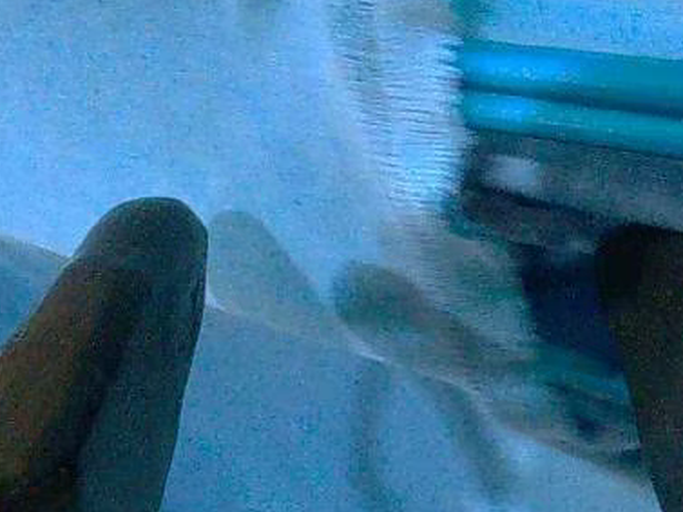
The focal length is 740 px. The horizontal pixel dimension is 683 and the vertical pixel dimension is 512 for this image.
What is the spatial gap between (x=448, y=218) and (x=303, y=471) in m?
0.106

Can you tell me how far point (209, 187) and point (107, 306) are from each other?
48 mm

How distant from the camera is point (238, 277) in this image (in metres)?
0.124

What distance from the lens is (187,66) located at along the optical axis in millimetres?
103

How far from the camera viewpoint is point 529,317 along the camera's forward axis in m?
0.098

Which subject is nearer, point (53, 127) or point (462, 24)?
point (462, 24)

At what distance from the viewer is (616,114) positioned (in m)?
0.075

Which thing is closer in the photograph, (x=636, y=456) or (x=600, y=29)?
(x=600, y=29)

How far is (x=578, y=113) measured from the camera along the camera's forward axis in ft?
0.251

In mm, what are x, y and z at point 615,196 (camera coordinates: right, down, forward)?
(32, -7, 86)

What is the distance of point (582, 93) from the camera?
0.075 meters

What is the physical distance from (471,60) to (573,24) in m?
0.012

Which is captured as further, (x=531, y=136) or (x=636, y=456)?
(x=636, y=456)

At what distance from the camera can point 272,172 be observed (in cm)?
10.6

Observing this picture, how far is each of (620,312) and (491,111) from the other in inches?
1.29

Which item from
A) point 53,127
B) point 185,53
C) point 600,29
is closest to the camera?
point 600,29

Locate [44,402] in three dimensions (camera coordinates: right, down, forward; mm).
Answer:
(-25, 12, 62)

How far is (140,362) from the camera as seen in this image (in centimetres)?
7.2

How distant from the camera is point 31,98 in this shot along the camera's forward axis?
4.88 inches

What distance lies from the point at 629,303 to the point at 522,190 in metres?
0.020

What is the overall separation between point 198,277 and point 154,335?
0.016 meters

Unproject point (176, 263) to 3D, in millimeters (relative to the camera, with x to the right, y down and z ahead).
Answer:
(-18, 1, 83)

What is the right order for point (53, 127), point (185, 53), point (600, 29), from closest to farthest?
point (600, 29) → point (185, 53) → point (53, 127)
